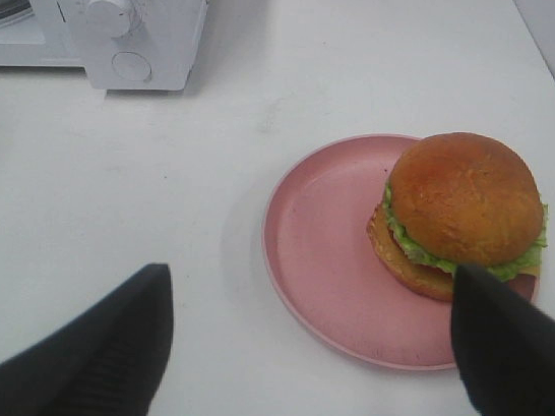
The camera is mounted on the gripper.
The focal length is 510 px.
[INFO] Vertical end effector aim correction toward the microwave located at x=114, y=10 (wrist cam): up
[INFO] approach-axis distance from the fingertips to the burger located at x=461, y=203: 0.18 meters
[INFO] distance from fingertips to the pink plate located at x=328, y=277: 0.27 meters
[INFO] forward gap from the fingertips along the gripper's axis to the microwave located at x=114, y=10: 0.35 meters
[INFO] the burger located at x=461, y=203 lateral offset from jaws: right: 0.10 meters
